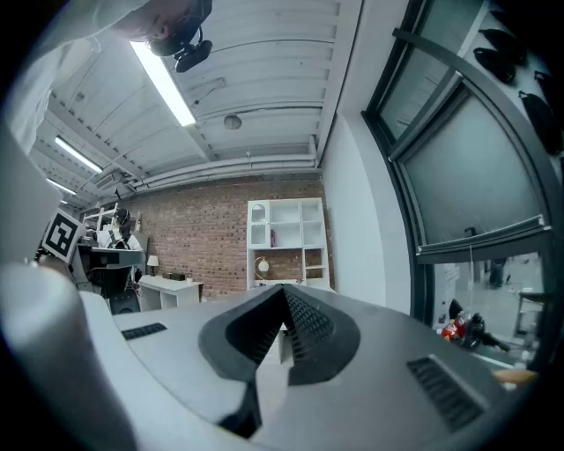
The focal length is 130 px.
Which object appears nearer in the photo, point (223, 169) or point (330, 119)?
point (330, 119)

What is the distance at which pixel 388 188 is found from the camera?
2.856 ft

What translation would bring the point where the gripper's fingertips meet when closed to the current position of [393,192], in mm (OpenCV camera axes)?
(872, -301, 755)

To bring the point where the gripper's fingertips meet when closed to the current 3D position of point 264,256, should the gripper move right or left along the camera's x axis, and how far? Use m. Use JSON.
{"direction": "left", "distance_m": 0.276}

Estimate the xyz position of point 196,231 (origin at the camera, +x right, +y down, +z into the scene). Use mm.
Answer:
(-1543, 131, 2094)

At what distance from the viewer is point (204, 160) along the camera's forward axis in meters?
1.986

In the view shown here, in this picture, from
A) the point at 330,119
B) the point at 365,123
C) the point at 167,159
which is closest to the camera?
the point at 365,123

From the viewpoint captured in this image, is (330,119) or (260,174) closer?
(330,119)

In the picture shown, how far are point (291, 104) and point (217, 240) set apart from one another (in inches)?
87.40

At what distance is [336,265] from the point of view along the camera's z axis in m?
1.731

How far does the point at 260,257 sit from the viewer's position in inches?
76.12

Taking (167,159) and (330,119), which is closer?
(330,119)

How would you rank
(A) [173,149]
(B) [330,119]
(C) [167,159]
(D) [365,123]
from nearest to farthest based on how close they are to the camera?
(D) [365,123]
(B) [330,119]
(A) [173,149]
(C) [167,159]

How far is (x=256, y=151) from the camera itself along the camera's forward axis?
2075 mm

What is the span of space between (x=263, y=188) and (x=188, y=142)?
154.7 cm

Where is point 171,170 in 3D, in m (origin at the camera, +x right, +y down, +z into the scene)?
(-2.352, -1.119, 2.186)

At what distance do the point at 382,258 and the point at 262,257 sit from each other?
1557 millimetres

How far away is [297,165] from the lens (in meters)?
1.901

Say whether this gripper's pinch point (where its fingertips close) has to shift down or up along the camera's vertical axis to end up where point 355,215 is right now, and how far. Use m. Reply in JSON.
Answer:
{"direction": "up", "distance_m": 0.132}

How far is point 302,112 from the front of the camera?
140.7 centimetres

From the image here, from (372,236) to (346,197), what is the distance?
562 mm

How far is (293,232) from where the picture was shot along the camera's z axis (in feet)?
6.260

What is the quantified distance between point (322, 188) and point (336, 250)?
1017 millimetres

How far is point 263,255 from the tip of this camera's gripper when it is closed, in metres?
1.905

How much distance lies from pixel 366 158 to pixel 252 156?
1.779m

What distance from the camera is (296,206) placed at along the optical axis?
1950mm

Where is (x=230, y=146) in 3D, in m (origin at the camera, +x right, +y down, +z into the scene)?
(-0.892, -1.292, 1.957)
